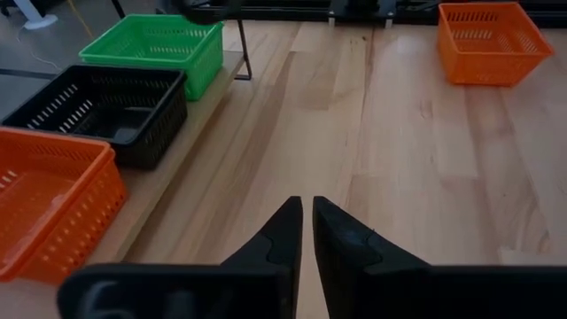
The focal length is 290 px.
### To slide the green basket at 152,40 to the nearest side edge of the photo, which way should it move, left or right?
left

### In a 1x2 grid whose cells are indexed by decreasing x, which cell contains the black basket at 119,105, column 0 or column 1?
column 1

### Is more or less of the black basket at 119,105 found on the photo's left half than on its right half?
more

